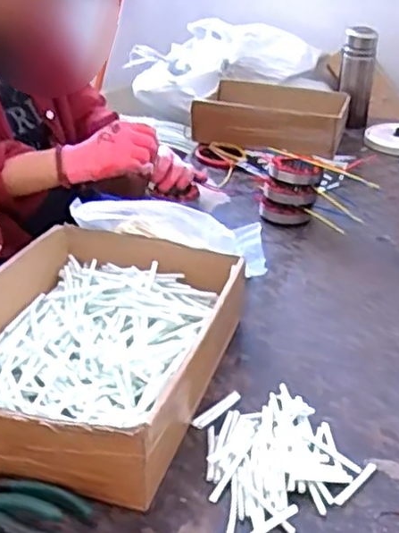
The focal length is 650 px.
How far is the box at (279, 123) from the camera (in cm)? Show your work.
Endpoints: (191, 108), (344, 126)
True size ≈ 33.1 cm
Apparent size = √((344 - 191)² + (126 - 108)²) = 154 px
Distance = focal length × true size / apparent size = 650 × 33.1 / 154 = 139.7 cm
